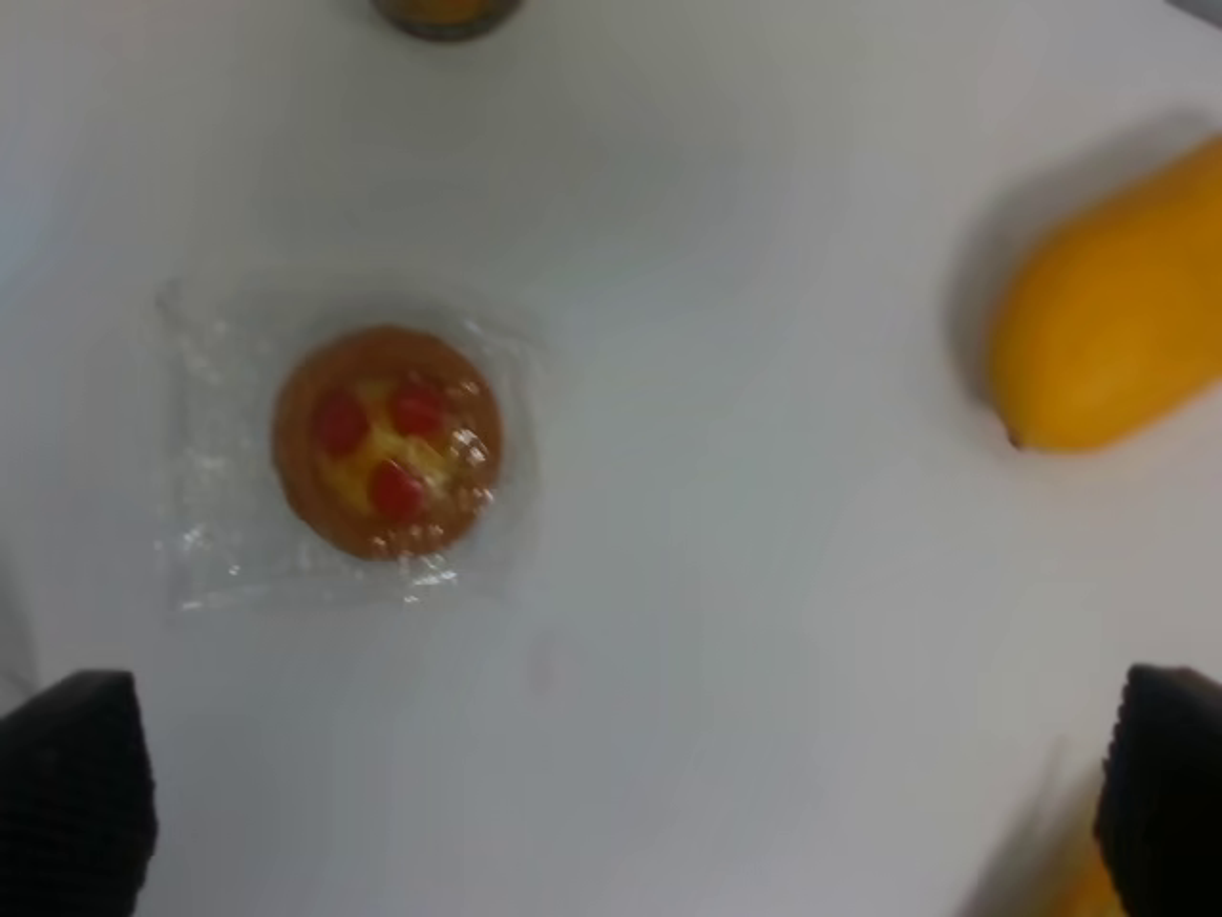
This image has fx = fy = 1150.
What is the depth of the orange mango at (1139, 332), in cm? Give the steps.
True size ≈ 6.1 cm
Edges: (1077, 219), (1180, 406)
Apparent size = √((1180 - 1077)² + (406 - 219)²) = 213 px
Depth = focal length · true size / apparent size = 1150 · 6.1 / 213 = 32.9 cm
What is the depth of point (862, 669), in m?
0.376
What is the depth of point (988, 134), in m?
0.382
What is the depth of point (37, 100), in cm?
39.4
